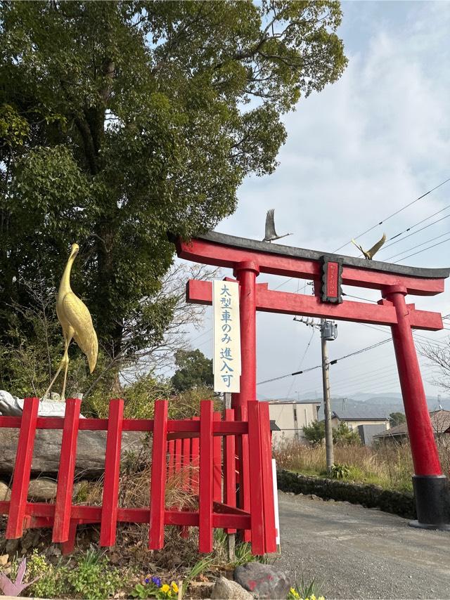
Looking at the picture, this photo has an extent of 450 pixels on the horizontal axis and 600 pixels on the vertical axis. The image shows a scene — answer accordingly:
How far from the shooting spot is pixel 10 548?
124 inches

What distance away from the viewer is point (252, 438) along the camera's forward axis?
9.45 feet

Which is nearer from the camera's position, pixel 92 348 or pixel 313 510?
pixel 92 348

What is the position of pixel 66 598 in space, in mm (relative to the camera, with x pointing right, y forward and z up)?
(-1013, 2682, -1907)

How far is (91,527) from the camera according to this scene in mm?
3424

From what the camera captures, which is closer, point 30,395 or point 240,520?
point 240,520

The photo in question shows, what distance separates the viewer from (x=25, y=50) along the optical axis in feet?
22.2

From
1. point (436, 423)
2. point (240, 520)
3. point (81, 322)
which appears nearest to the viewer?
point (240, 520)

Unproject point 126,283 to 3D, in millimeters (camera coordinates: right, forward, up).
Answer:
(-1840, 7875, 310)

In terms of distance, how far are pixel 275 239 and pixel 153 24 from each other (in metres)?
5.56

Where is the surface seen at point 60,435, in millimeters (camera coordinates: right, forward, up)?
(-1453, 3715, -1198)

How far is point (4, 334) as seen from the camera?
307 inches

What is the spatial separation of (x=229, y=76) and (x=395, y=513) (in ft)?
33.4

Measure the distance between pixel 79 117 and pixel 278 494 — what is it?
34.5 ft

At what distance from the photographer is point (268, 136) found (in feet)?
34.4

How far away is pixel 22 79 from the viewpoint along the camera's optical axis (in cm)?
711

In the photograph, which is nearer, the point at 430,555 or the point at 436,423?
the point at 430,555

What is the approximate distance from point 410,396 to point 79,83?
25.9ft

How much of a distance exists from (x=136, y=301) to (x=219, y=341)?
3.75 meters

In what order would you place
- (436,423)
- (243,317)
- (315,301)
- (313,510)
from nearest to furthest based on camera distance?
(243,317)
(315,301)
(313,510)
(436,423)

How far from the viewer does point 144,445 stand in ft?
13.3

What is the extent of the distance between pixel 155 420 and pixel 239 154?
903cm

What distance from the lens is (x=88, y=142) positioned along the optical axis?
8.48 m
